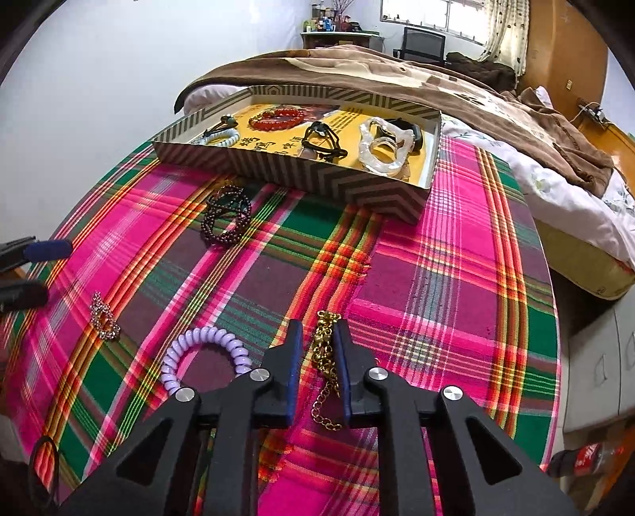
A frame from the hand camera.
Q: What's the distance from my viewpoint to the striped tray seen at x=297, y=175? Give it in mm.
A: 186 mm.
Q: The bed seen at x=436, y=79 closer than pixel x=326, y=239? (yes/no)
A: No.
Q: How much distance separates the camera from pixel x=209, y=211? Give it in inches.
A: 7.4 in.
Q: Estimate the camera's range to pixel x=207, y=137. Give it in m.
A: 0.266 m.
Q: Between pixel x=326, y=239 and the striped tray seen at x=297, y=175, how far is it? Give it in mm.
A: 61 mm.
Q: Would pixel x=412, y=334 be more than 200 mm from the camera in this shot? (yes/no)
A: No.
